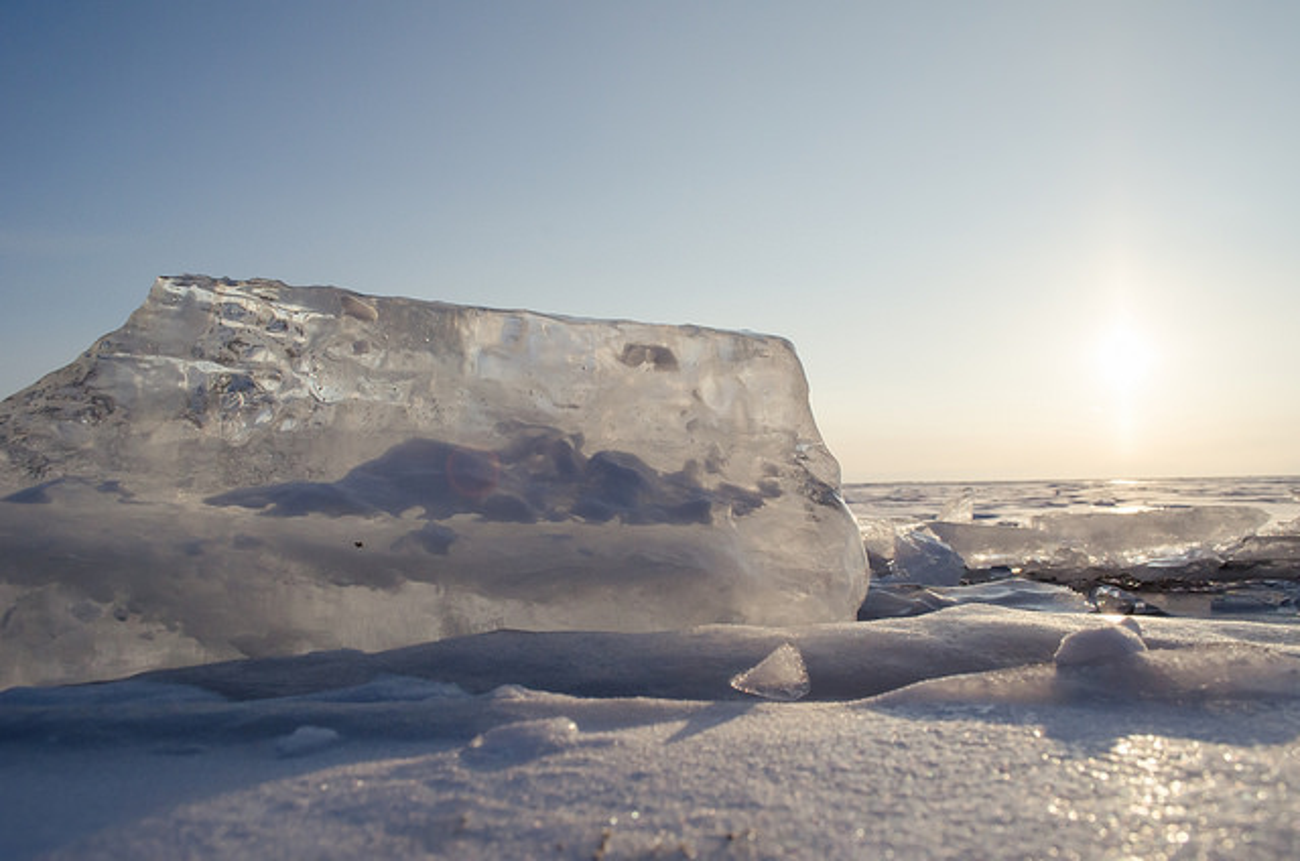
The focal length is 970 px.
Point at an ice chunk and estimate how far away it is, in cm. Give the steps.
Location: (1108, 539)
Edge pixels: (937, 535), (1266, 522)
Apparent size = √((1266 − 937)² + (535 − 522)²) = 329 px
True size ≈ 56.2 cm
Distance = focal length × true size / apparent size = 970 × 56.2 / 329 = 165.7 cm
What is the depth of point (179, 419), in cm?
77.2
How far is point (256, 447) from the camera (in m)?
0.787
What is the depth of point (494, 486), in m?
0.799
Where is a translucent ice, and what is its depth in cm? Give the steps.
Location: (776, 677)
Edge pixels: (732, 685), (807, 669)
Apparent size = √((807 − 732)² + (685 − 669)²) = 77 px
True size ≈ 4.4 cm
Distance = focal length × true size / apparent size = 970 × 4.4 / 77 = 55.4 cm
